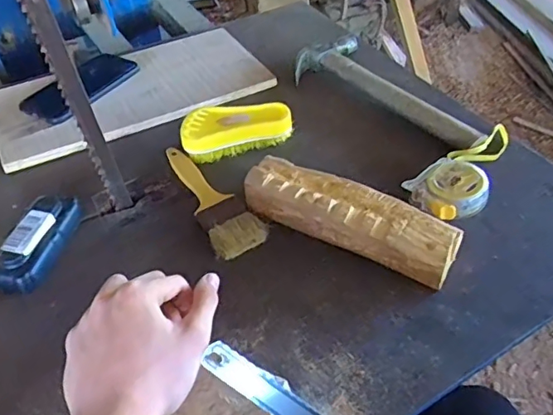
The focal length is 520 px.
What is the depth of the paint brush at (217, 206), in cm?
54.6
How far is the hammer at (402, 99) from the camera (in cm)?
65.6
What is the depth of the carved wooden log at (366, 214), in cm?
49.5
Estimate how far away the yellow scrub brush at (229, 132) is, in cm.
59.1
